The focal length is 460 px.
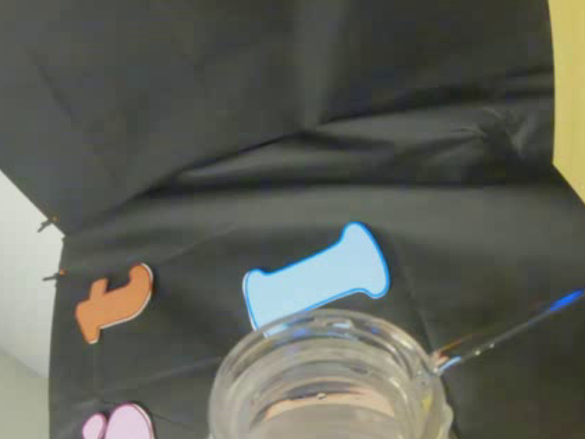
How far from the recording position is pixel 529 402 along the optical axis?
1.772ft

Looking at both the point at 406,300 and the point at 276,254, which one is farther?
the point at 276,254

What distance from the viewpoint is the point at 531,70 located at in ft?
2.98

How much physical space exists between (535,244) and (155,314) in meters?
0.85

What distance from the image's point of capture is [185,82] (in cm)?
98.8

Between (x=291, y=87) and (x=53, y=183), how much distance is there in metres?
0.78

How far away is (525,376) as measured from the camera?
0.57 m

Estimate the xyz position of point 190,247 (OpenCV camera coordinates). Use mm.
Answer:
(-261, 75, 1143)

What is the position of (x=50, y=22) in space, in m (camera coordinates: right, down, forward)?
(-0.494, -0.480, 0.753)

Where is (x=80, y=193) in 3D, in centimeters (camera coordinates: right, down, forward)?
(-65.2, -11.5, 130.5)

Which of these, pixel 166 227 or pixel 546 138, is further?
pixel 166 227

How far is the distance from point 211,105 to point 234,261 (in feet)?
1.41

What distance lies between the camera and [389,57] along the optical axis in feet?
3.06

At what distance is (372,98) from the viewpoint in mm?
1028

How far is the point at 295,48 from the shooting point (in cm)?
91.7

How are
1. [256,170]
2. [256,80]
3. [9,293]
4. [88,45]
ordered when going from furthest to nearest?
1. [9,293]
2. [256,170]
3. [256,80]
4. [88,45]

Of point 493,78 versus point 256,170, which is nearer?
point 493,78

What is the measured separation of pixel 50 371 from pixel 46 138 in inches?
29.13

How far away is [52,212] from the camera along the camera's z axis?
1.38m

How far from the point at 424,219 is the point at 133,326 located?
2.443 feet

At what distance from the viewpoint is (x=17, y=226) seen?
1.49 metres

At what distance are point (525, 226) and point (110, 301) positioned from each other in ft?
3.41

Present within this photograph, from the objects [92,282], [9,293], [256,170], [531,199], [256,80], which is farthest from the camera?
[9,293]
